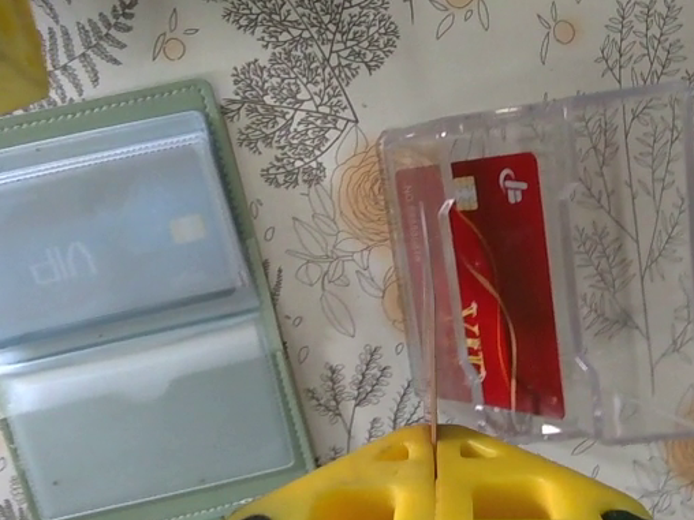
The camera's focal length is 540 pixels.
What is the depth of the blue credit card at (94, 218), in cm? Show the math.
True size ≈ 5.6 cm
Edges: (80, 158), (118, 319)
Size in pixels = sqrt((118 - 80)^2 + (319 - 158)^2) = 165 px
Depth = focal length * true size / size in pixels = 540 * 5.6 / 165 = 18.3 cm
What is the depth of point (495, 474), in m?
0.072
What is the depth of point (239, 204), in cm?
19.2
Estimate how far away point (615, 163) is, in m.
0.207
